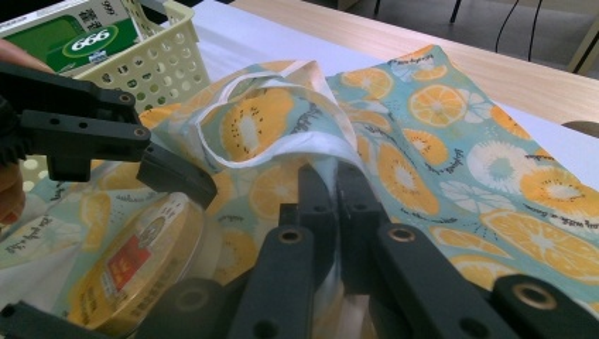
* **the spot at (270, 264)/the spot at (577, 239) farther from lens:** the spot at (577, 239)
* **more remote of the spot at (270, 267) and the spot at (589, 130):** the spot at (589, 130)
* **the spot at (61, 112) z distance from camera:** 148 millimetres
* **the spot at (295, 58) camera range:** 361 millimetres
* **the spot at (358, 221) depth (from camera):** 79 millimetres
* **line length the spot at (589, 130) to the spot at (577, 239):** 129 millimetres
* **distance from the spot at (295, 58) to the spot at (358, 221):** 317 millimetres
